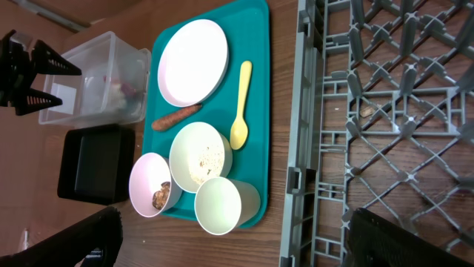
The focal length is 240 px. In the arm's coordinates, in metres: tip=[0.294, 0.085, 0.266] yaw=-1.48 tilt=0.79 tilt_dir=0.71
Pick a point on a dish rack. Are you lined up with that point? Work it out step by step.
Dish rack: pixel (397, 93)
Where the gripper would land, going straight down: (334, 192)
Offset right in the picture ≈ 0.081 m
Offset up in the picture ≈ 0.120 m
Picture right, in the arm's axes = (cos(yaw), sin(yaw)) = (cos(-1.48), sin(-1.48)) = (0.091, -0.996)
Picture up, in the arm's axes = (-sin(yaw), cos(yaw)) = (0.996, 0.091)
Move = offset right · picture right + offset up · picture up = 0.081 · (0.091, -0.996) + 0.120 · (0.996, 0.091) = (0.127, -0.070) m
Goal = tip + move = (0.294, 0.085) + (0.127, -0.070) = (0.421, 0.015) m
Distance to move = √(0.127² + (-0.070)²) = 0.145 m
Lined up (within 0.02 m)? 0.145 ≥ 0.02, so no
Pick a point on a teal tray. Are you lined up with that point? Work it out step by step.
Teal tray: pixel (241, 17)
Where the gripper would land, going straight down: (334, 192)
Offset right in the picture ≈ -0.150 m
Offset up in the picture ≈ 0.322 m
Picture right, in the arm's axes = (cos(yaw), sin(yaw)) = (cos(-1.48), sin(-1.48)) = (0.091, -0.996)
Picture up, in the arm's axes = (-sin(yaw), cos(yaw)) = (0.996, 0.091)
Move = offset right · picture right + offset up · picture up = -0.150 · (0.091, -0.996) + 0.322 · (0.996, 0.091) = (0.307, 0.179) m
Goal = tip + move = (0.294, 0.085) + (0.307, 0.179) = (0.601, 0.264) m
Distance to move = √(0.307² + 0.179²) = 0.355 m
Lined up (within 0.02 m)? 0.355 ≥ 0.02, so no
